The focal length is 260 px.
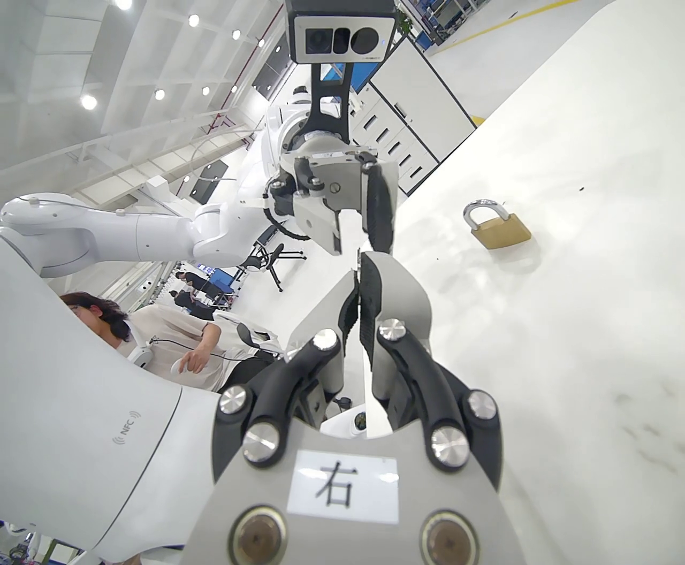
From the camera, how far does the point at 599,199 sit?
0.201 metres

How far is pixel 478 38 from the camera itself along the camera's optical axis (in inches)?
141.70

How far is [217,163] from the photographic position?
17.961 feet

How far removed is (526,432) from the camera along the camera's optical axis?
0.157 metres

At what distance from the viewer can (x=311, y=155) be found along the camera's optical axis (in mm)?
200

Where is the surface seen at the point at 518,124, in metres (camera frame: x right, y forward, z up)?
(0.245, 0.353, 0.210)

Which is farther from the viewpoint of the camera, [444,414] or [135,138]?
[135,138]

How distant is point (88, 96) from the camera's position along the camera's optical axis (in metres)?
2.883

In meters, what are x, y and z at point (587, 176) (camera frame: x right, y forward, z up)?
(0.219, 0.221, 0.086)

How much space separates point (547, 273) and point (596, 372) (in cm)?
8.6

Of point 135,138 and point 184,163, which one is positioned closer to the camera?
point 135,138

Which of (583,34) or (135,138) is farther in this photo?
(135,138)

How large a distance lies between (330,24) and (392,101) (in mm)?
2294

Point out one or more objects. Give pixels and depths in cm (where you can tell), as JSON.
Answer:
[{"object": "white label", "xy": [342, 486]}, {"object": "white cover", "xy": [79, 374], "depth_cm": 28.4}]

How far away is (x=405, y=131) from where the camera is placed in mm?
2173

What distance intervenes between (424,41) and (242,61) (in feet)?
12.199

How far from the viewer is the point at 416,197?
493 millimetres

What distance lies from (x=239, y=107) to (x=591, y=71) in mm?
6691
